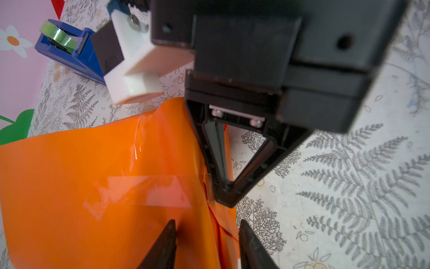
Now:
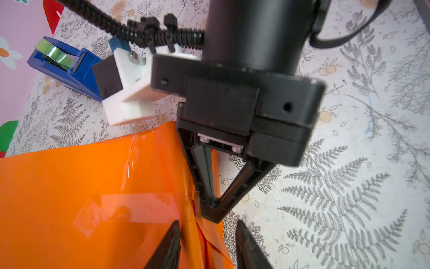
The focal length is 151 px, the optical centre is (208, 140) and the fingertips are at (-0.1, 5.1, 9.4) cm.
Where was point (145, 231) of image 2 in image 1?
[154, 214]
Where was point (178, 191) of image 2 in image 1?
[188, 174]
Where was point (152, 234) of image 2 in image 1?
[161, 218]
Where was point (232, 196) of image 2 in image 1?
[248, 178]
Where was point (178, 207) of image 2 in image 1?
[188, 190]
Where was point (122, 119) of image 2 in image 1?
[126, 95]
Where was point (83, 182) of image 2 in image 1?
[91, 165]
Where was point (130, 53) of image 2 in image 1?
[130, 17]
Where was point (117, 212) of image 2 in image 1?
[126, 194]
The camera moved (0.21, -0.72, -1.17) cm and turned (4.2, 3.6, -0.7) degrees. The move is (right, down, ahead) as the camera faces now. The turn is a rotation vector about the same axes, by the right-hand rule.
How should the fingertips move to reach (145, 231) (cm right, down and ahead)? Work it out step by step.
Same point in image 1: (154, 214)
Lens distortion: small
With the camera's turn undone = (154, 214) rotated by (-4.2, -3.6, 0.7) degrees = (140, 230)
Disparity in x = 140 − 145 = -5 px, too small to triangulate
Depth by eye ≈ 10.5 cm
Right of the camera ≈ -4.4 cm
Down from the camera ≈ 5.8 cm
Offset = (right, down, depth) − fingertips = (-4.4, 5.8, 10.5) − (-0.1, 5.1, 9.4) = (-4.3, 0.7, 1.1) cm
Would closing now pinch that exact spot? maybe
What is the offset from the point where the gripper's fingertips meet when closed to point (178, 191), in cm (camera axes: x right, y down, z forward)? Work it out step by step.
Same point in image 1: (188, 174)
Lens distortion: small
With the camera's turn undone = (188, 174) rotated by (-4.2, -3.6, 0.7) degrees = (177, 186)
Disparity in y = 186 − 191 = -5 px, too small to triangulate
Depth by eye ≈ 9.9 cm
Right of the camera ≈ -2.0 cm
Down from the camera ≈ 3.1 cm
Offset = (right, down, depth) − fingertips = (-2.0, 3.1, 9.9) − (-0.1, 5.1, 9.4) = (-1.9, -2.0, 0.5) cm
Would closing now pinch that exact spot? maybe
